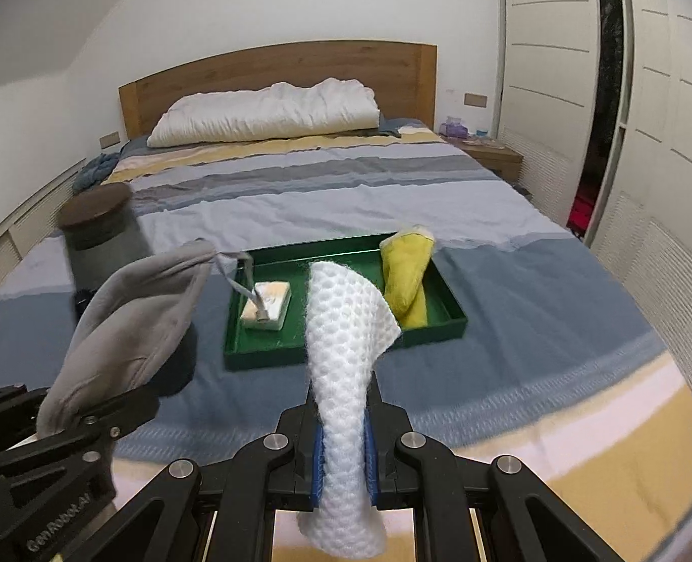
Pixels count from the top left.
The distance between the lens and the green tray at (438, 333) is 16.4 inches.
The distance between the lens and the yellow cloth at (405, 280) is 17.7 inches.
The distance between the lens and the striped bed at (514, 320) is 18.0 inches.
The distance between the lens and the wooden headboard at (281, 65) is 54.9 inches.
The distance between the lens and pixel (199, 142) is 47.9 inches.
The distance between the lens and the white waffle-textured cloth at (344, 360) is 4.2 inches.
